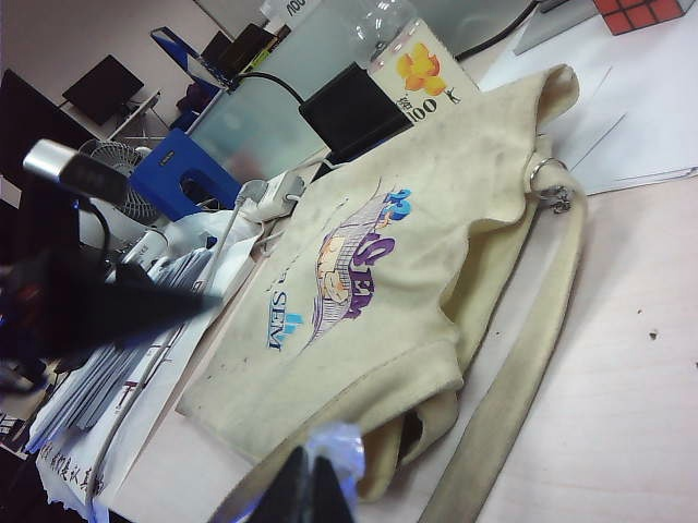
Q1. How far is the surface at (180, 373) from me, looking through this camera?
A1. 612 millimeters

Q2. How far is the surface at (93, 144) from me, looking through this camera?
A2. 1029 millimeters

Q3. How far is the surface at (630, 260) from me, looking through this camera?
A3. 250 millimeters

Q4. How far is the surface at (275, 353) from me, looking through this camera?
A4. 455 millimeters

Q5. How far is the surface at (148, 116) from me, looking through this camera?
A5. 4240 millimeters

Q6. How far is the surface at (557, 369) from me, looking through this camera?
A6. 241 millimeters

